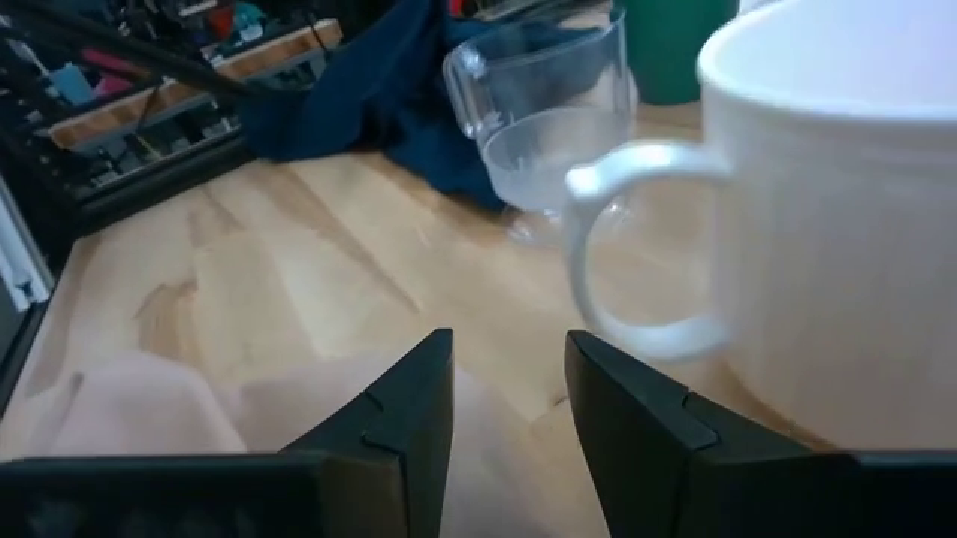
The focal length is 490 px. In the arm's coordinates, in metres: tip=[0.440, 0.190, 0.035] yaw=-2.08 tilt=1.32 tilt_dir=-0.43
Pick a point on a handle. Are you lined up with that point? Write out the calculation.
Handle: at (639, 163)
Going straight down, the gripper lands at: (565, 464)
Gap right in the picture: about 0.034 m
Gap up in the picture: about 0.013 m
Picture right, in the arm's axes = (cos(yaw), sin(yaw)) = (cos(-2.08), sin(-2.08)) = (-0.487, -0.873)
Picture up, in the arm's axes = (-sin(yaw), cos(yaw)) = (0.873, -0.487)
Move = gap right * picture right + gap up * picture up = 0.034 * (-0.487, -0.873) + 0.013 * (0.873, -0.487) = (-0.005, -0.036) m
Goal = tip + move = (0.440, 0.190) + (-0.005, -0.036) = (0.435, 0.154) m
Length of the move = sqrt((-0.005)^2 + (-0.036)^2) = 0.036 m
Lined up (within 0.02 m)? 0.036 >= 0.02, so no
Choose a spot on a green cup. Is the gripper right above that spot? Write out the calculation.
Green cup: at (669, 24)
Going straight down, the gripper lands at: (565, 464)
Gap right in the picture: about 0.105 m
Gap up in the picture: about 0.225 m
Picture right, in the arm's axes = (cos(yaw), sin(yaw)) = (cos(-2.08), sin(-2.08)) = (-0.487, -0.873)
Picture up, in the arm's axes = (-sin(yaw), cos(yaw)) = (0.873, -0.487)
Move = gap right * picture right + gap up * picture up = 0.105 * (-0.487, -0.873) + 0.225 * (0.873, -0.487) = (0.145, -0.201) m
Goal = tip + move = (0.440, 0.190) + (0.145, -0.201) = (0.585, -0.011) m
Length of the move = sqrt(0.145^2 + (-0.201)^2) = 0.248 m
Lined up (within 0.02 m)? 0.248 >= 0.02, so no
